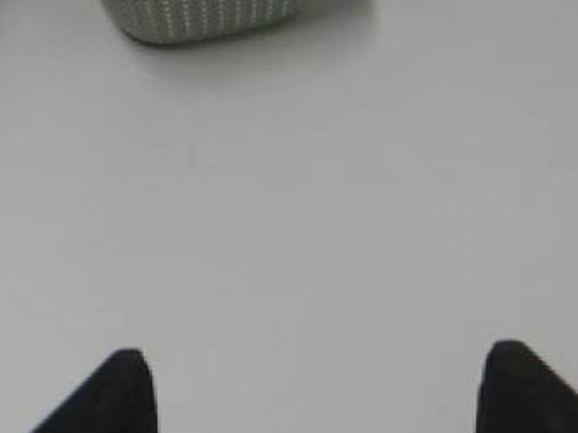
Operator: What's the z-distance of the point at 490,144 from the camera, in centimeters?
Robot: 45.3 centimeters
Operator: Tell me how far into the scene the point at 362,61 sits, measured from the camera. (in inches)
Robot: 19.5 inches
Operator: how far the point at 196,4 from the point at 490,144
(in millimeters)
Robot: 178 millimeters
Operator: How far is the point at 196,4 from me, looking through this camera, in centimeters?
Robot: 47.2 centimeters
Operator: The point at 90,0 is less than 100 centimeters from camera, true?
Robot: yes
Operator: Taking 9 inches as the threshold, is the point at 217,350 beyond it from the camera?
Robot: yes
